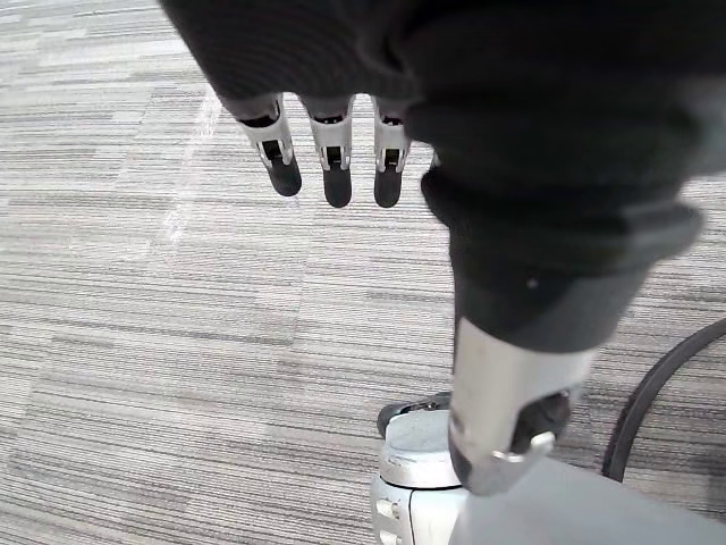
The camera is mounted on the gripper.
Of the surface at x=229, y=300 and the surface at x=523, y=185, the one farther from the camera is the surface at x=229, y=300.
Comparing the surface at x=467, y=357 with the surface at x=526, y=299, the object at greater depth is the surface at x=467, y=357.
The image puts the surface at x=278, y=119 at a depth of 13 cm.
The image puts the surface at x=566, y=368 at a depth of 8 cm.
